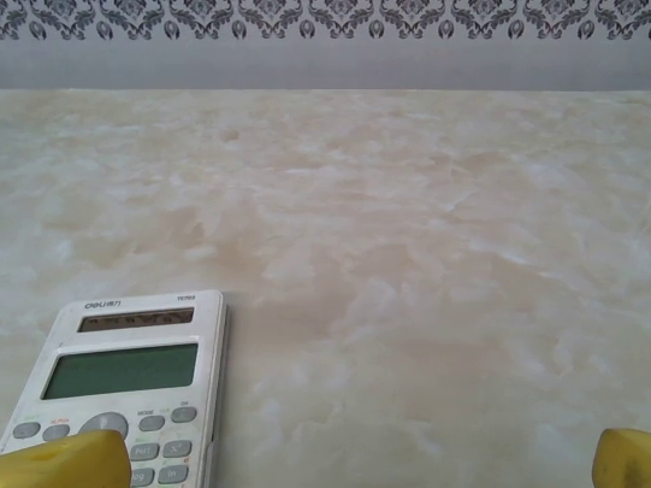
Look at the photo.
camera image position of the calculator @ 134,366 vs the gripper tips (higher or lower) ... higher
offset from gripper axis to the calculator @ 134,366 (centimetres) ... 9 to the left, then 5 down
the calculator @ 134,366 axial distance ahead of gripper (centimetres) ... 9
